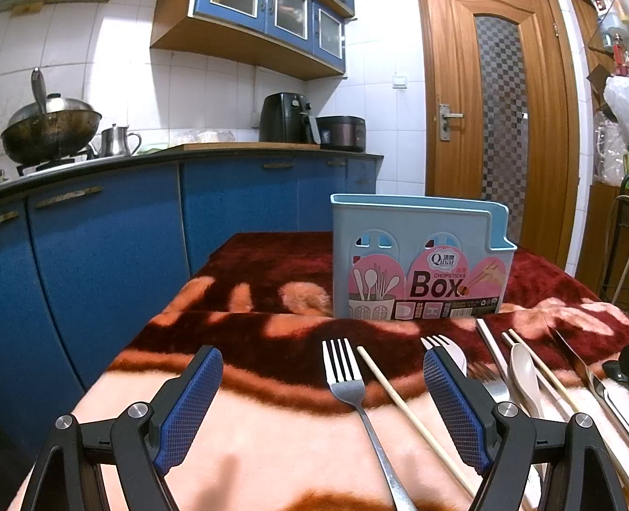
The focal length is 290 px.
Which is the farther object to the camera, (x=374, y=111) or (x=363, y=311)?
(x=374, y=111)

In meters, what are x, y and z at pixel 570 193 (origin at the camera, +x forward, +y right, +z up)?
(1.040, 1.295, 0.337)

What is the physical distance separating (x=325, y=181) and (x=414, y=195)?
0.644 metres

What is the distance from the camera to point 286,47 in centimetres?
111.5

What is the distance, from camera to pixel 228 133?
1.051 m

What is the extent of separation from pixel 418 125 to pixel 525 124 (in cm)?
59.6

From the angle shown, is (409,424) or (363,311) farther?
(363,311)

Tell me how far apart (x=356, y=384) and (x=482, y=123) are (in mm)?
1410

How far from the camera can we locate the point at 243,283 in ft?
1.145

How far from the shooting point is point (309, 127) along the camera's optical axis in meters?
1.236

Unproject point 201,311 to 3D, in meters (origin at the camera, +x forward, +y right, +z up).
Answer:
(0.280, -0.116, -0.056)

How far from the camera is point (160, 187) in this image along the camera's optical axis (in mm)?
599

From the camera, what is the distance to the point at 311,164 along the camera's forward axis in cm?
108.8

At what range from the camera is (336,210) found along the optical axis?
9.76 inches

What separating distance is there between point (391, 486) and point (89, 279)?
635 mm

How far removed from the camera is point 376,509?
0.095 m

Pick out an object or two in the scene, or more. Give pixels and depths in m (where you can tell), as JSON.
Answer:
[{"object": "beige spoon", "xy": [524, 375], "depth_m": 0.153}, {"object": "wooden door", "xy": [498, 101], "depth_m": 1.069}, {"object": "wok", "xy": [50, 127]}, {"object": "steel fork", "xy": [346, 382], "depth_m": 0.185}, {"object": "blanket-covered table", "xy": [256, 443], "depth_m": 0.138}]

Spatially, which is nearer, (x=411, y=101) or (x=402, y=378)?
(x=402, y=378)
